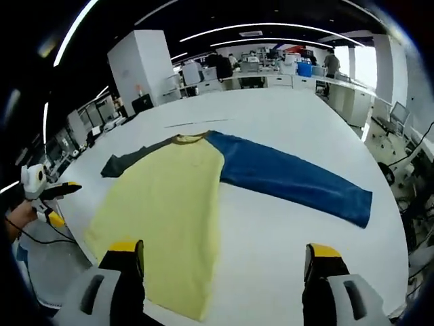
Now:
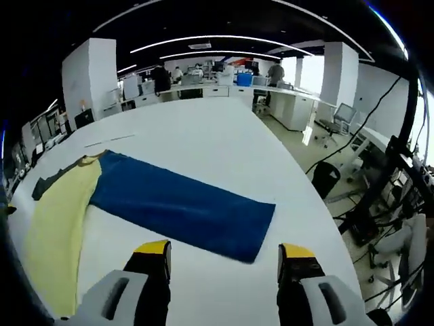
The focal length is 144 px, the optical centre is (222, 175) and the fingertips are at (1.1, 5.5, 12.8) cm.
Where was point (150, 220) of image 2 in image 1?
[292, 196]
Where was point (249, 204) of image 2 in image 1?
[358, 189]
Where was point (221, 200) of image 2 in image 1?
[339, 184]
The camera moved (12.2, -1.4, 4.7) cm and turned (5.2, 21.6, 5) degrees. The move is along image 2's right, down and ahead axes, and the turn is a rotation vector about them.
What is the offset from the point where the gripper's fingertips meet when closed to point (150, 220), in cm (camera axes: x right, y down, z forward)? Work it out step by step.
Same point in image 1: (292, 196)
Lens distortion: too large to triangulate
Estimated depth ≈ 16.7 cm
Right of the camera ≈ -9.4 cm
Down from the camera ≈ 5.9 cm
Offset = (right, down, depth) - fingertips = (-9.4, 5.9, 16.7) - (1.1, 5.5, 12.8) = (-10.5, 0.4, 3.9) cm
Between the fingers? no
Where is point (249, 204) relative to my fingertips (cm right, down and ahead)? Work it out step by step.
Same point in image 1: (358, 189)
Lens distortion: too large to triangulate
Estimated depth ≈ 19.0 cm
Right of the camera = (x - centre x) * depth / focal length = (249 - 222) * 19.0 / 144 = 3.6 cm
Down from the camera = (y - centre y) * depth / focal length = (204 - 175) * 19.0 / 144 = 3.8 cm
Offset = (right, down, depth) - fingertips = (3.6, 3.8, 19.0) - (1.1, 5.5, 12.8) = (2.5, -1.7, 6.2) cm
Between the fingers? no
